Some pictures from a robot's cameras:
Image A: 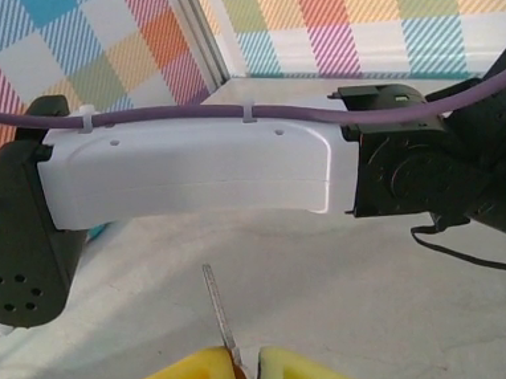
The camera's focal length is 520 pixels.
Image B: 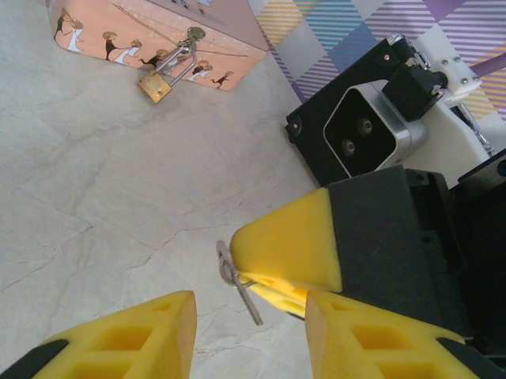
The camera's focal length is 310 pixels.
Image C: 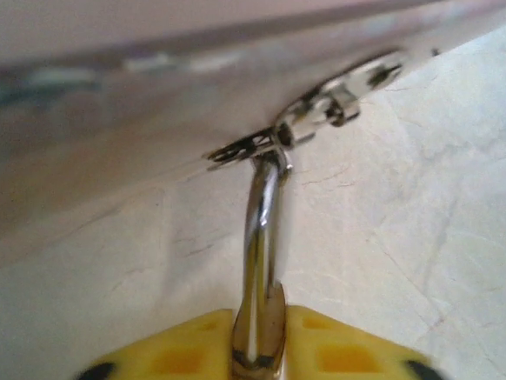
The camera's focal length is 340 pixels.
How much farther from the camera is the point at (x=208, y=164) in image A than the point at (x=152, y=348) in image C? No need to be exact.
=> 22 cm
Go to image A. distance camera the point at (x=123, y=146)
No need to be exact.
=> 28 cm
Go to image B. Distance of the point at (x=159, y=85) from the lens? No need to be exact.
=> 35 cm
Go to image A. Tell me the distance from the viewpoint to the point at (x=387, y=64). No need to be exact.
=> 82 cm
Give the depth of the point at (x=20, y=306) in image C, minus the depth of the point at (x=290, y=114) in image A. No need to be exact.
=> -22 cm
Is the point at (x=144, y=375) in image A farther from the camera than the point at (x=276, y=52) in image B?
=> No
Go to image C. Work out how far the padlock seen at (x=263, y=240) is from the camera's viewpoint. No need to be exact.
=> 9 cm
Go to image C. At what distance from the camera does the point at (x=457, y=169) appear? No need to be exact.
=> 20 cm
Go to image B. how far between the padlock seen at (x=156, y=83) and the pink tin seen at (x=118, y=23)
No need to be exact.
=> 7 cm
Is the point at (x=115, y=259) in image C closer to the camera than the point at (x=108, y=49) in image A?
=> Yes
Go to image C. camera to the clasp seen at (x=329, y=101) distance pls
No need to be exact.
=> 8 cm
